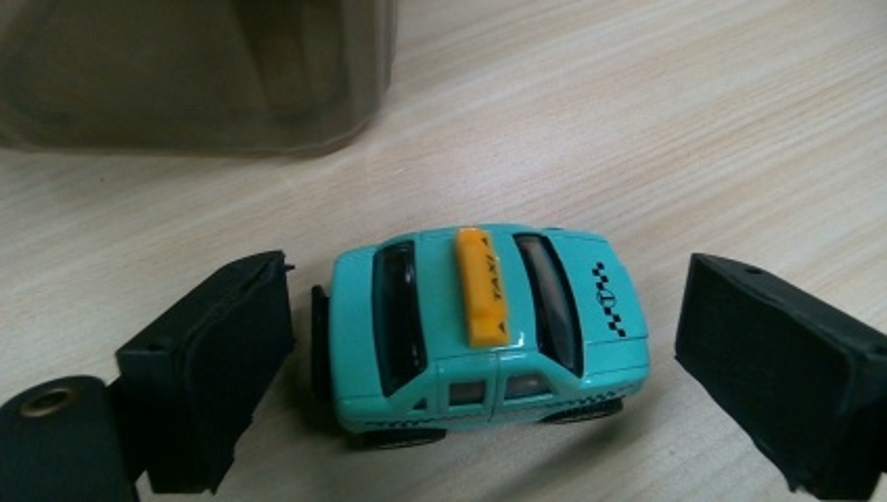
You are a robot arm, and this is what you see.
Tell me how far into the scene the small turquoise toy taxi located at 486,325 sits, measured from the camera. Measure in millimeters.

It's roughly 72 millimeters from the lens.

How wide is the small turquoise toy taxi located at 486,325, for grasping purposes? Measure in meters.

I'd say 0.037 meters.

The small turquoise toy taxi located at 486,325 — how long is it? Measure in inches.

I'd guess 2.5 inches.

